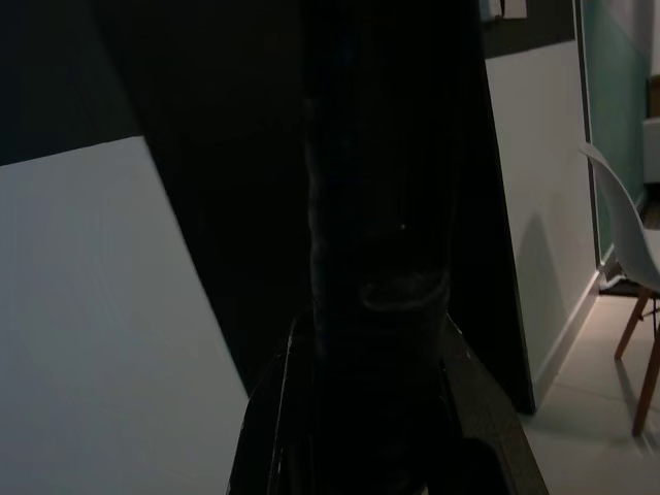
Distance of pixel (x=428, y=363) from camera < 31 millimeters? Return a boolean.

False

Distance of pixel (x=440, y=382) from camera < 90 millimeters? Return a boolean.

True

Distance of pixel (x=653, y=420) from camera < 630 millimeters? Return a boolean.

False

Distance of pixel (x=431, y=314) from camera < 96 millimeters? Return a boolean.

True

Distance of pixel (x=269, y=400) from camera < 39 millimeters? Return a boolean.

False

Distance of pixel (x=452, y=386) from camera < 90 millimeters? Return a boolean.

True

